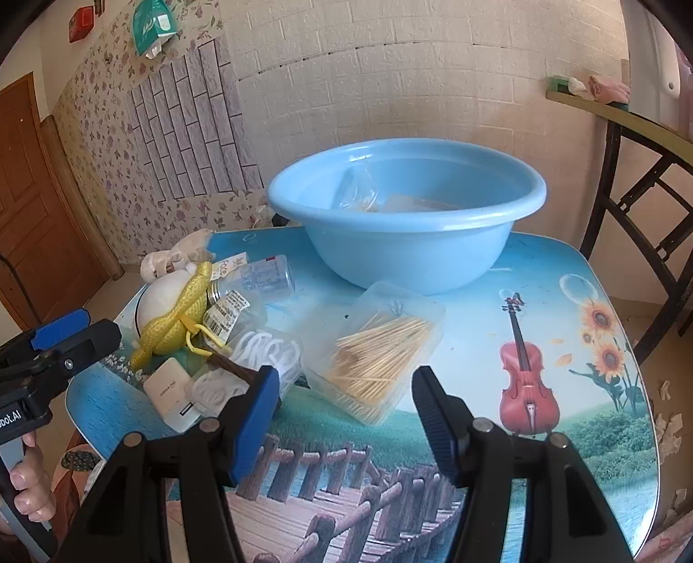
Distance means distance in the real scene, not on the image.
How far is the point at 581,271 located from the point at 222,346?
360 millimetres

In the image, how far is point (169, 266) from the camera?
0.300 meters

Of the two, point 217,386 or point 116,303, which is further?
point 116,303

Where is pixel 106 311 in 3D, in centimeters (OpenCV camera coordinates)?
(-155.4, 16.7, 129.3)

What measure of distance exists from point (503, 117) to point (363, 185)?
53.3cm

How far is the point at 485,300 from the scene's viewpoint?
0.218 m

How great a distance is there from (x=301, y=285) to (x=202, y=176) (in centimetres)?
95.0

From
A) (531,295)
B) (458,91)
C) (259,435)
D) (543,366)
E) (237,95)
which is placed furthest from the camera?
(237,95)

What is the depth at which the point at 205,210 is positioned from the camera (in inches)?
41.44

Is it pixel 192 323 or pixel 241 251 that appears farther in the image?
pixel 241 251

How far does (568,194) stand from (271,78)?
3.048ft

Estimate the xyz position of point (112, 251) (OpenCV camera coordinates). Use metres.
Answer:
(-1.769, -0.263, 1.540)

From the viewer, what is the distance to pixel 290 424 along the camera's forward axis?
0.515 ft

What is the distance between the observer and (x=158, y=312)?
18.0 cm

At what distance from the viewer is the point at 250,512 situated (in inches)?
4.34

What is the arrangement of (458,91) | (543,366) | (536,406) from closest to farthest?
(536,406), (543,366), (458,91)

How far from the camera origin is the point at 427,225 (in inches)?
5.57

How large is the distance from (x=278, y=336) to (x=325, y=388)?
0.161ft

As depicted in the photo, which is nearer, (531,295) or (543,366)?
(543,366)

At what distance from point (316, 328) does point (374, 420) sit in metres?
0.093

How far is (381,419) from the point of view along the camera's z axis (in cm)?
15.1

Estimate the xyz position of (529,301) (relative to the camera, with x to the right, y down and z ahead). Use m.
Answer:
(0.162, 0.015, 0.208)

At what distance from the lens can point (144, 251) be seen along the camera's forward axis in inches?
55.69
